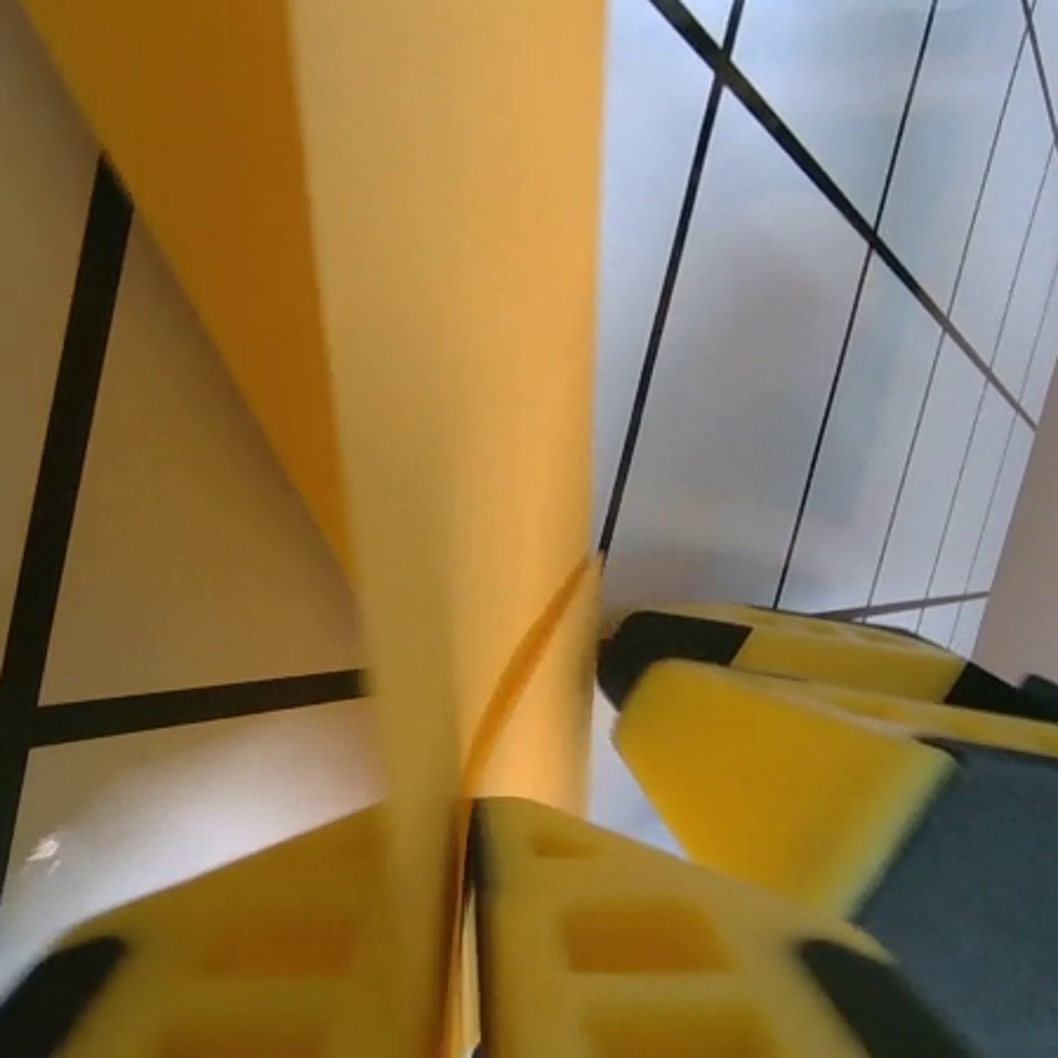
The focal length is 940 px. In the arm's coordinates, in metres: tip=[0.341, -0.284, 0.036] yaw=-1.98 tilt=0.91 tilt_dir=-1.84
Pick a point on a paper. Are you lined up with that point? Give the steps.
Paper: pixel (432, 281)
Where the gripper would land, going straight down: (285, 742)
Gap right in the image: about 0.020 m
Gap up in the image: about 0.052 m
Image right, in the arm's axes = (cos(yaw), sin(yaw)) = (cos(-1.98), sin(-1.98)) = (-0.398, -0.917)
Image up, in the arm's axes = (-sin(yaw), cos(yaw)) = (0.917, -0.398)
Move = gap right * image right + gap up * image up = 0.020 * (-0.398, -0.917) + 0.052 * (0.917, -0.398) = (0.040, -0.039) m
Goal = tip + move = (0.341, -0.284) + (0.040, -0.039) = (0.381, -0.323) m
Distance to move = sqrt(0.040^2 + (-0.039)^2) = 0.056 m
Lined up (within 0.02 m)? 0.056 >= 0.02, so no
